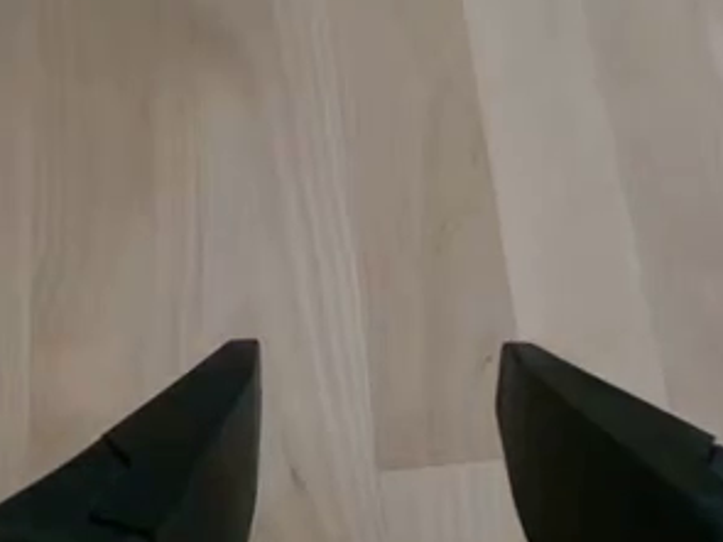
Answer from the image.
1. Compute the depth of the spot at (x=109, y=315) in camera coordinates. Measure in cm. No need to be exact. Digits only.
22
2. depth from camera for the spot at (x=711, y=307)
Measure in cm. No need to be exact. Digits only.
27
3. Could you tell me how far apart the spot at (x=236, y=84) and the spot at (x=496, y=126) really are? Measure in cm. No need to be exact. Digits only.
9
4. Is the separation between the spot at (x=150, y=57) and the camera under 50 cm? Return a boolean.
true
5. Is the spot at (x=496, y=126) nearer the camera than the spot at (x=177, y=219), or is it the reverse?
spot at (x=177, y=219)
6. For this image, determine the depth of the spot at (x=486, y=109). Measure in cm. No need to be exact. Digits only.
27
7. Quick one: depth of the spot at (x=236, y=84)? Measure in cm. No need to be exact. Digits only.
25
